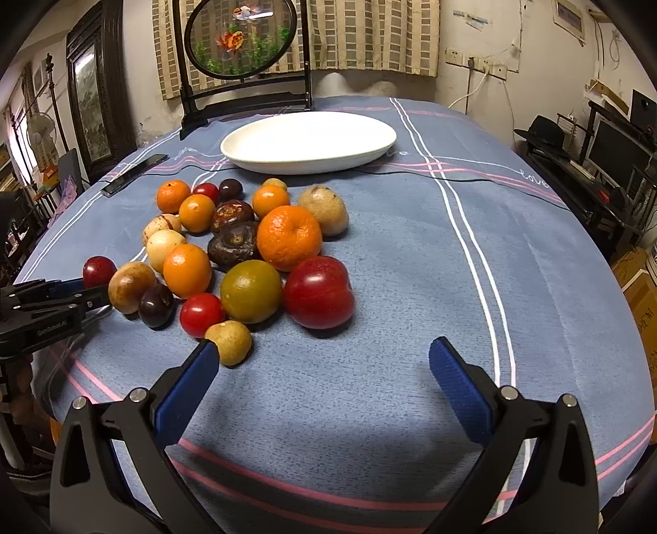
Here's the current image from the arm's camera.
Prompt: What's the depth of the spot at (306, 204) in this frame? [centimetres] Round it.
Response: 19

Prompt: What's the depth of the spot at (439, 354) in this frame? [centimetres] Round it.
Response: 10

Prompt: What's the depth of the spot at (445, 212) in this frame? [centimetres] Round it.
Response: 23

Prompt: What's the depth of the spot at (221, 118) in this frame? [centimetres] Round it.
Response: 60

Prompt: What's the depth of the spot at (431, 81) in this frame? [centimetres] Round it.
Response: 88

Prompt: What's the depth of the spot at (483, 209) in this frame? [centimetres] Round it.
Response: 22

Prompt: Looking at this photo, what's the depth of the spot at (440, 263)? [centimetres] Round it.
Response: 18

Prompt: How far is the spot at (306, 204) to the spot at (431, 81)? [centimetres] Round it.
Response: 120

